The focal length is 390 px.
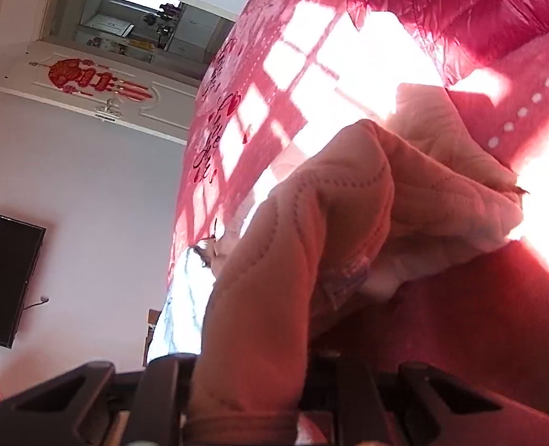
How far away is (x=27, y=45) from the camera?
259.6 centimetres

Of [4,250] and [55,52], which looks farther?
[55,52]

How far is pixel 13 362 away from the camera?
132.7 centimetres

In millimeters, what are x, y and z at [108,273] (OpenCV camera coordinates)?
(-848, 250, 1863)

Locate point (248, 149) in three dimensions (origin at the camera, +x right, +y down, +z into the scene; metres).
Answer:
(-0.050, -0.146, 0.767)

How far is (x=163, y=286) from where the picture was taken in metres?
1.99

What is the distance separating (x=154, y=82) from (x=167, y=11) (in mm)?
3101

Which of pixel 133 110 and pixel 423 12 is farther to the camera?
pixel 133 110

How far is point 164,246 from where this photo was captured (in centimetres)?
214.9

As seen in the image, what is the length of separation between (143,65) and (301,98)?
294.9cm

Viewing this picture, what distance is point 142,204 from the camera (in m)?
2.24

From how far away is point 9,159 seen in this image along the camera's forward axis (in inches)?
76.16

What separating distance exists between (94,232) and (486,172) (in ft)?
6.77

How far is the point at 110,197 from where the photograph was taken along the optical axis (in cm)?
216.1

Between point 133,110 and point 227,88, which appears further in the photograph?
point 133,110

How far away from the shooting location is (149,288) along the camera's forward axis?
6.357 feet

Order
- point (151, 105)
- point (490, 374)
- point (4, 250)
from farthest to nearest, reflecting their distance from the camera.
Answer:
point (151, 105), point (4, 250), point (490, 374)

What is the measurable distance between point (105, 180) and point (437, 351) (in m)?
2.30

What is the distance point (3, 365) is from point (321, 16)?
66.84 inches

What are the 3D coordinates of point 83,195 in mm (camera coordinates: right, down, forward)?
(-1093, -168, 2063)

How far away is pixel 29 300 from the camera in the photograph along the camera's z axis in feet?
5.07

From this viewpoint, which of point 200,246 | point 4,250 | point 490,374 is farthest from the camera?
point 4,250

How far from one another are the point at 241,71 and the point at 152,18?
5.30 meters
